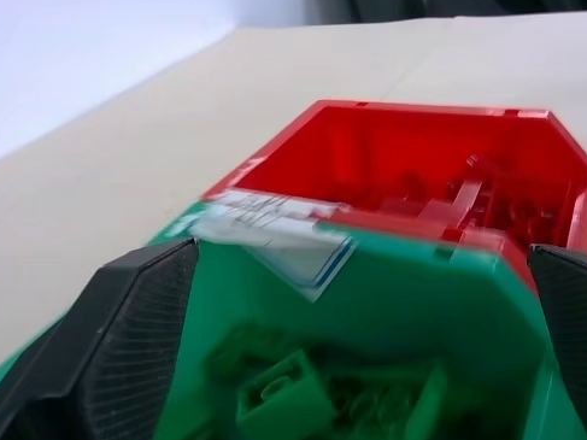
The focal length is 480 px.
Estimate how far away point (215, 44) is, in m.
0.856
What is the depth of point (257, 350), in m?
0.209
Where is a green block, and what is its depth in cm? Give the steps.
Position in the image: (285, 406)
Opposite edges: (261, 373), (302, 437)
Size in the image = √((302 − 261)² + (437 − 373)²) = 76 px
Real size ≈ 2.9 cm
Depth = focal length × real size / size in the image = 480 × 2.9 / 76 = 18.3 cm
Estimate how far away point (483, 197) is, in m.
0.246
